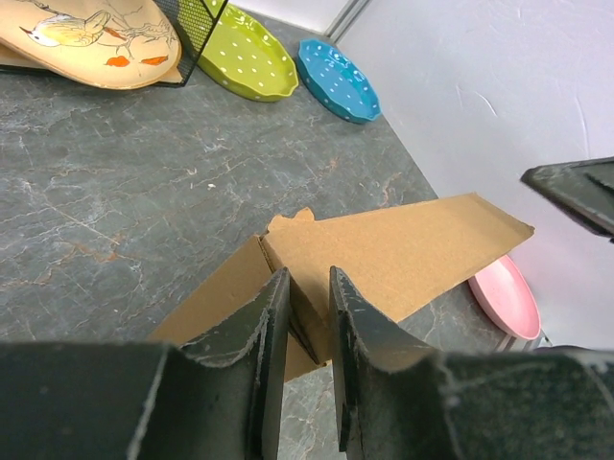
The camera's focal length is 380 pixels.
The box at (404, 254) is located 3 inches from the end effector's fingertips.
